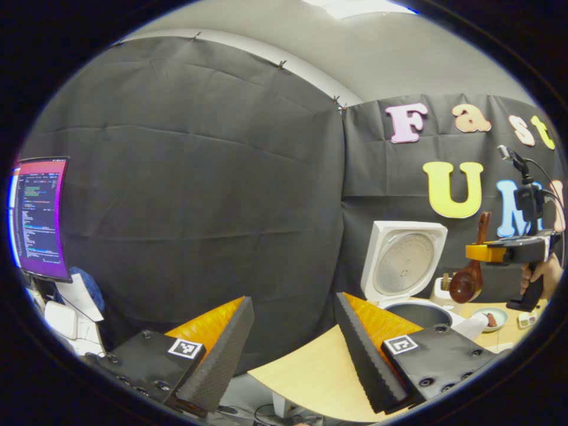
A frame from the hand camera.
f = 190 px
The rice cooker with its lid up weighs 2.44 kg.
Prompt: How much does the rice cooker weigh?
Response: The rice cooker weighs 2.44 kg.

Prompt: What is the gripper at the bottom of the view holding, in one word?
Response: Nothing

Prompt: Pick the farther one: the point at 207,265 or the open rice cooker at 403,266.
Response: point at 207,265

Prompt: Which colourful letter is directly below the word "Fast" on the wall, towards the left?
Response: A yellow U

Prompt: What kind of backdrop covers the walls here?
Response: Black fabric curtains

